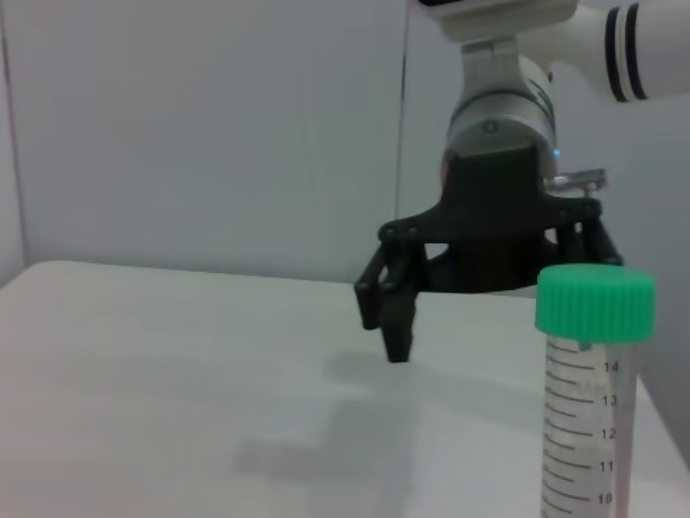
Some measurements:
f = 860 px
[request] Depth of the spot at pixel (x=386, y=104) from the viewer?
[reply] 84.6 cm
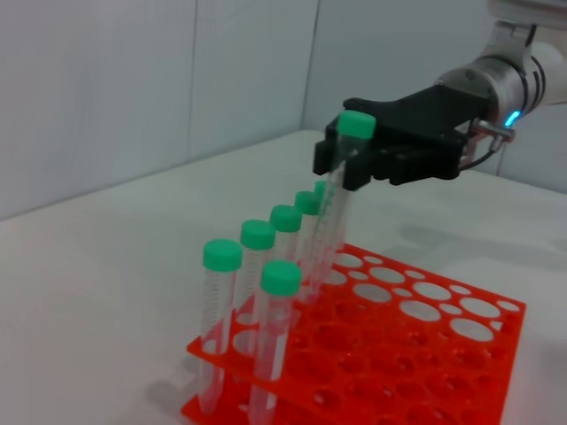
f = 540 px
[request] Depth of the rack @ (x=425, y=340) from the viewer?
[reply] 36.0 cm
